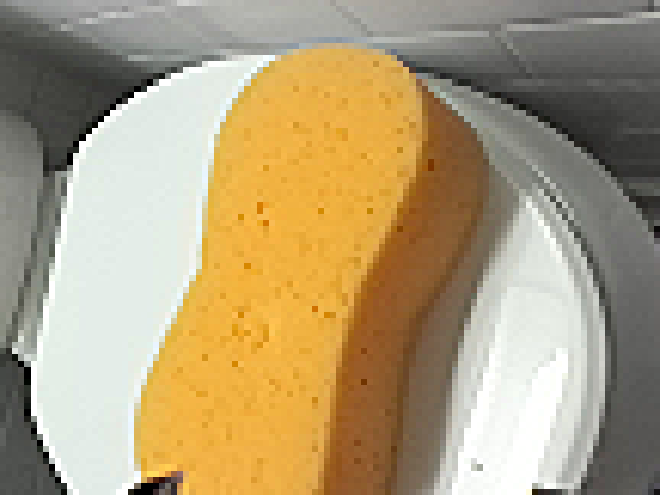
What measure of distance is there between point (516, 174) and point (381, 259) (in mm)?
81

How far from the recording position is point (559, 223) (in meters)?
0.233

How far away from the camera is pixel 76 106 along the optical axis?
74.8 centimetres

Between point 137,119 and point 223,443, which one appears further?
point 137,119

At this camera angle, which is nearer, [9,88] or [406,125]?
[406,125]

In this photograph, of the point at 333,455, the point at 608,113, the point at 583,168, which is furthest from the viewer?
the point at 608,113

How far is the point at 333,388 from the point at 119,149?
1.087 ft

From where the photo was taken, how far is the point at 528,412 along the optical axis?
8.68 inches

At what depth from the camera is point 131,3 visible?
0.412m

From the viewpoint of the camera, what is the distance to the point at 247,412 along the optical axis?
0.724 ft

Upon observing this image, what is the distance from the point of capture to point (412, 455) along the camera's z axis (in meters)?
0.242

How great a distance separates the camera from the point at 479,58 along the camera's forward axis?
358mm

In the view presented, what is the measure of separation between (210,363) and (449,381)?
0.106 meters

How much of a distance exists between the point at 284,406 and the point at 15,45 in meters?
0.655

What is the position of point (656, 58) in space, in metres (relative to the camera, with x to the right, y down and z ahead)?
(0.172, -0.101, 0.311)

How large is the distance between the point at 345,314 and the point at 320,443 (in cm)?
4.9

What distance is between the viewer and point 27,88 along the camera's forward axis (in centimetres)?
69.2

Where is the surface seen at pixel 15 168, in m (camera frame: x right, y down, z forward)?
(-0.342, -0.087, 0.543)

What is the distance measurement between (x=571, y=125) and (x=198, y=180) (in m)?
0.281

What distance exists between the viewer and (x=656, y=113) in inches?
14.74

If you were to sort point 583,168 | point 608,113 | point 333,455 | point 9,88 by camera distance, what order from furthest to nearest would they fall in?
point 9,88 → point 608,113 → point 583,168 → point 333,455

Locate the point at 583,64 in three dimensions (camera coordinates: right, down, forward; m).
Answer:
(0.147, -0.107, 0.336)

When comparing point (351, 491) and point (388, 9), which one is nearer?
point (351, 491)
